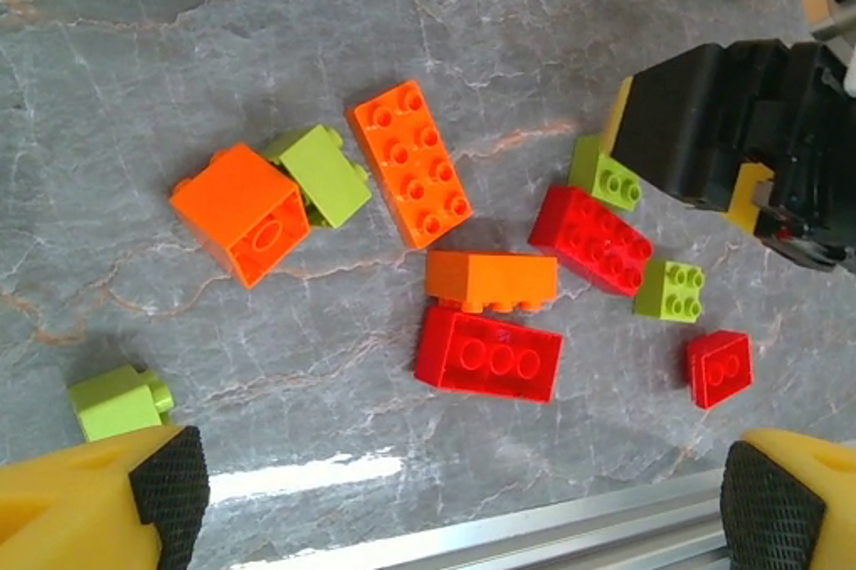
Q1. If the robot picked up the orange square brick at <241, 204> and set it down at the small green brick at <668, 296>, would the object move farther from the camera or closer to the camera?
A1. farther

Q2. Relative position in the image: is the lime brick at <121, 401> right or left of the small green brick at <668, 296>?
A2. left

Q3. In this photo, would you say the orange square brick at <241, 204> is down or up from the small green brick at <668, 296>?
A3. up

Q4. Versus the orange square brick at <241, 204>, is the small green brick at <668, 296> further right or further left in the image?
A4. right

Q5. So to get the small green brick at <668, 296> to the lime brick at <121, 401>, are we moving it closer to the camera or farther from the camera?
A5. closer

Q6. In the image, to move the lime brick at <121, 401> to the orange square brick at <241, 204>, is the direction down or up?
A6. up

